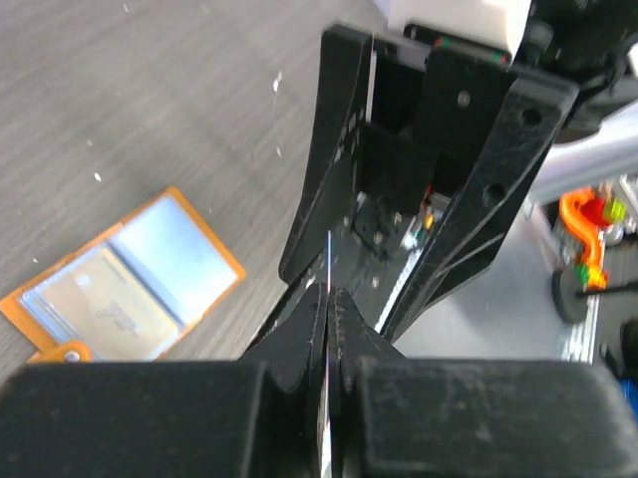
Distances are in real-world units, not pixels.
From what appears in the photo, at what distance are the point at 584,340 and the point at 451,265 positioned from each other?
30.73 inches

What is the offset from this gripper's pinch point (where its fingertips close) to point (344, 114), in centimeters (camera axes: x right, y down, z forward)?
(1.0, -7.6, 4.8)

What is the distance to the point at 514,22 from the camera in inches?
6.76

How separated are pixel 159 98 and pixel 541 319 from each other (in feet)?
2.220

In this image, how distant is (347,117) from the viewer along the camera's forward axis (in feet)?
0.646

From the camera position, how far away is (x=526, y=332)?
686 mm

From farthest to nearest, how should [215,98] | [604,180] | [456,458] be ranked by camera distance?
[604,180] > [215,98] > [456,458]

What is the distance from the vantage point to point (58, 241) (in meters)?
0.325

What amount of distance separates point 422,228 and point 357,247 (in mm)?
130

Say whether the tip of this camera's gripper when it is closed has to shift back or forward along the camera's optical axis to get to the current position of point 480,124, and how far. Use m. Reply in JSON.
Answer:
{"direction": "forward", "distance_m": 0.030}

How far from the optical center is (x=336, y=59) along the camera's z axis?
193mm

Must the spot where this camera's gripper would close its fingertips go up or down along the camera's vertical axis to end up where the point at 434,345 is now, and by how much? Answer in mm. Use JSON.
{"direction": "down", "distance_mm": 117}

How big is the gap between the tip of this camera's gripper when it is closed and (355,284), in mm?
344

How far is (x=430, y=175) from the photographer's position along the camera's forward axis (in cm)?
20.4

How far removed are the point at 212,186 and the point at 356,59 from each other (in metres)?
0.258

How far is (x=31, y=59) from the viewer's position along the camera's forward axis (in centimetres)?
34.7

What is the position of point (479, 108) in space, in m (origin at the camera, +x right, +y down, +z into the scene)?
(0.067, -0.054, 0.176)

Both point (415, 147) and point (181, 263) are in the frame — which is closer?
point (415, 147)

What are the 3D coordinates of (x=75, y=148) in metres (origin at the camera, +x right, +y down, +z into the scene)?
(-0.195, -0.072, 0.349)

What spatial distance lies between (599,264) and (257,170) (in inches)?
29.33

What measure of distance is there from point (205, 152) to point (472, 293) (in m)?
0.423

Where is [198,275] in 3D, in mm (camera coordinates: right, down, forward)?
(-102, 31, 371)

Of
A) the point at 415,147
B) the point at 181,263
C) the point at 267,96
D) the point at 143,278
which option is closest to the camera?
the point at 415,147

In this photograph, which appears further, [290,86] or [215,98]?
[290,86]

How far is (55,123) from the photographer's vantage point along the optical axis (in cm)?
34.6

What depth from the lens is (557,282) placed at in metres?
0.774
